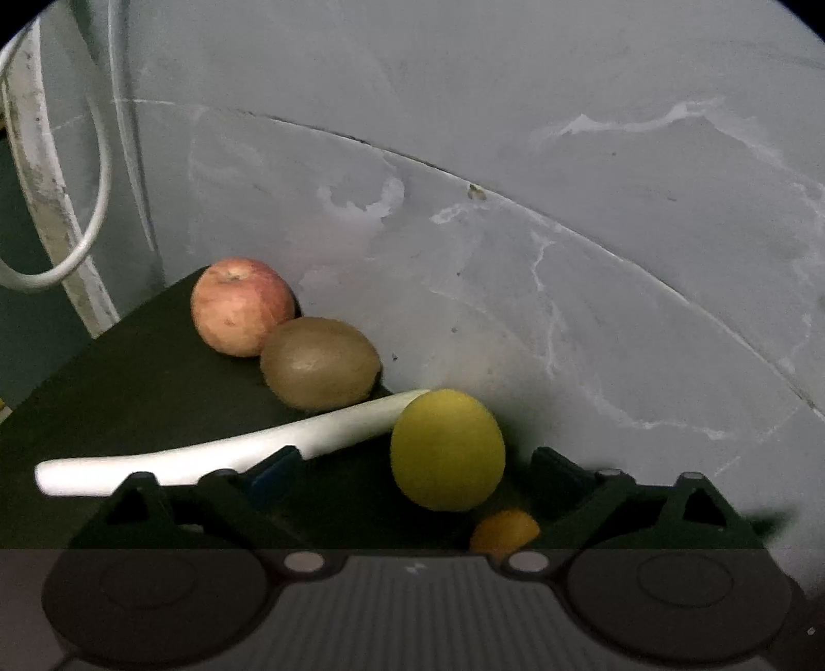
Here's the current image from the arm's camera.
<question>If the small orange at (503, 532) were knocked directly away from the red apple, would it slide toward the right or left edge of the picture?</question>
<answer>right</answer>
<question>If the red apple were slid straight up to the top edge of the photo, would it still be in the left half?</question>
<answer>yes</answer>
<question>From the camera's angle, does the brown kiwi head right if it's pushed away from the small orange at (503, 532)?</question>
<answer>no</answer>
